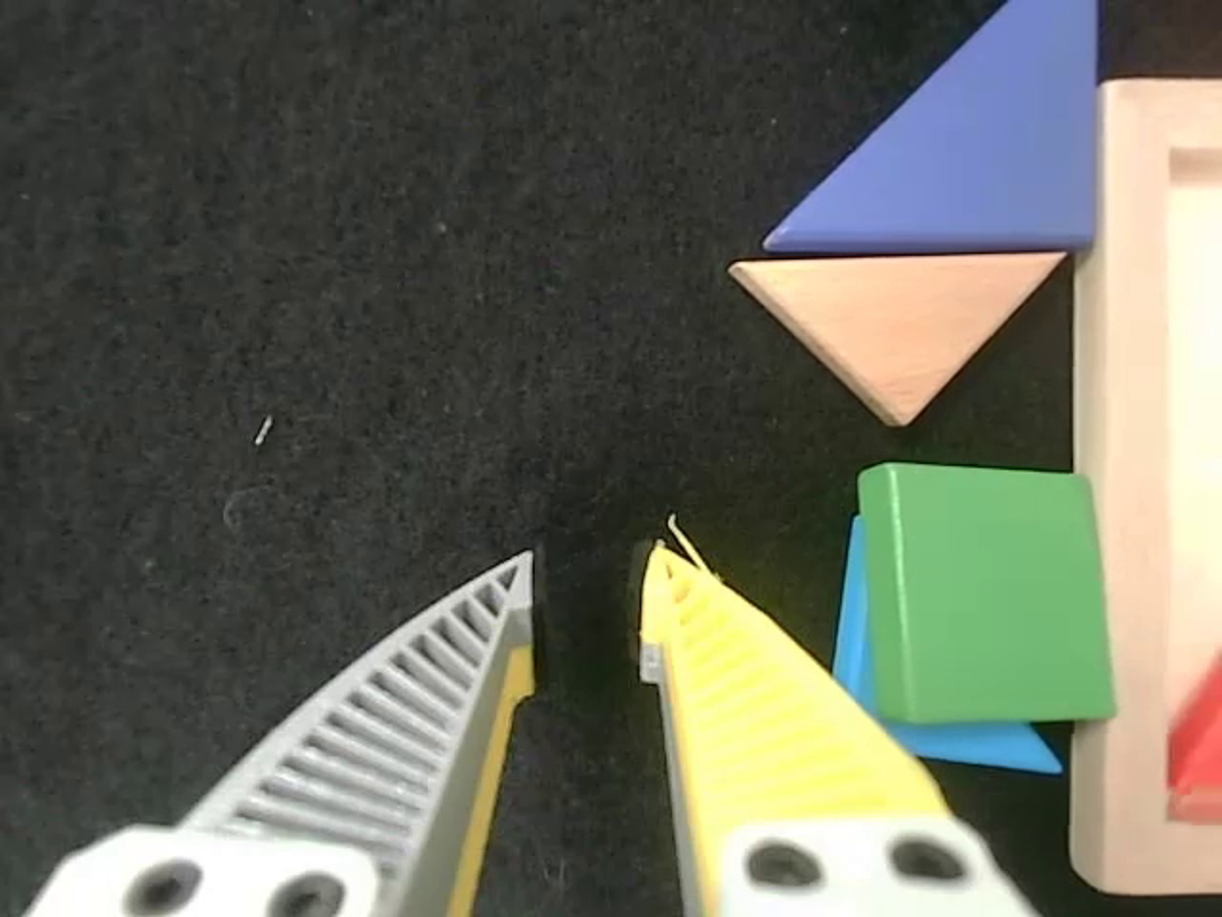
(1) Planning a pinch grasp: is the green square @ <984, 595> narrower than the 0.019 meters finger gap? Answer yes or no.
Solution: no
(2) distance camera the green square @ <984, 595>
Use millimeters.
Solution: 123 millimeters
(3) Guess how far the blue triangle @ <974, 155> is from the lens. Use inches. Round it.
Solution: 5 inches
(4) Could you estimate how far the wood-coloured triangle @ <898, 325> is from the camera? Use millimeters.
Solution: 126 millimeters
